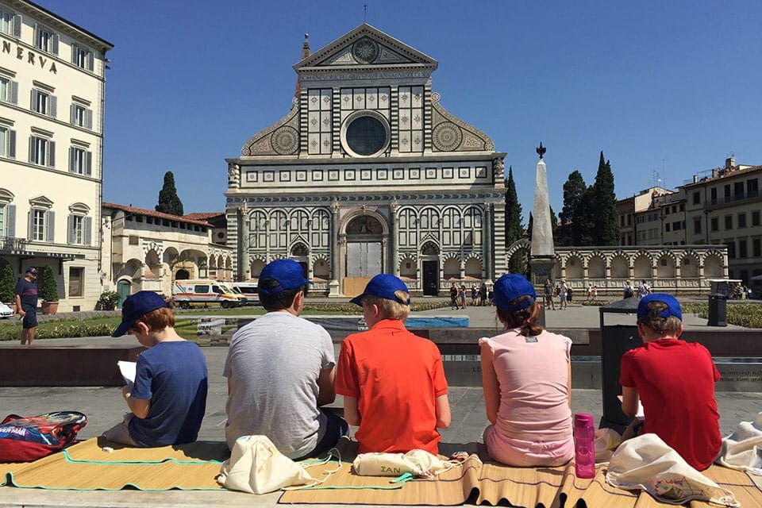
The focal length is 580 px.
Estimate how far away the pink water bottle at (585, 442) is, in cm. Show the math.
Opposite edges: (583, 413), (585, 478)
Real size ≈ 38.5 cm
Size in pixels = √((585 − 583)² + (478 − 413)²) = 65 px
Depth = focal length × real size ÷ size in pixels = 580 × 38.5 ÷ 65 = 343.5 cm
